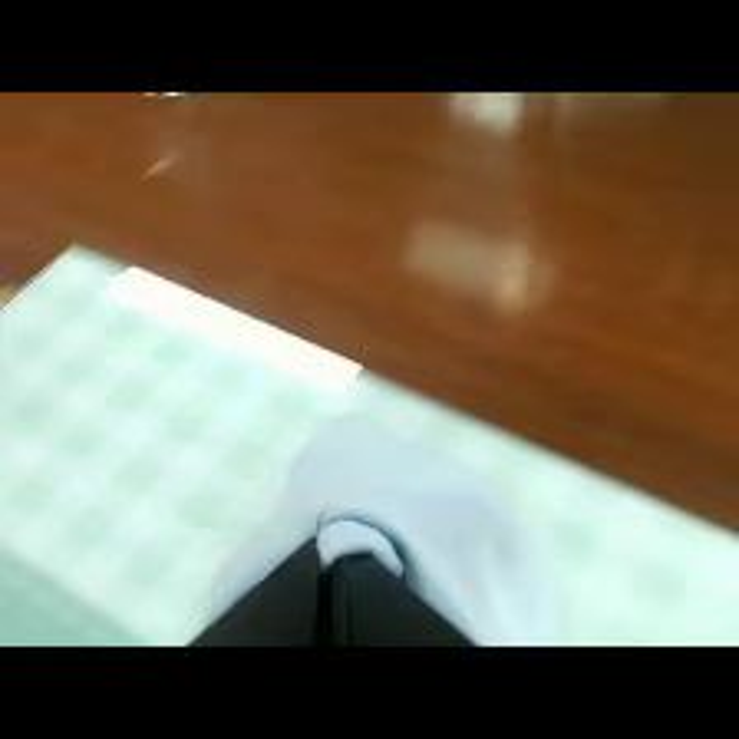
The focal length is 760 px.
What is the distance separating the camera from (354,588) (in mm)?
165

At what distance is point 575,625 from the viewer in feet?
2.04
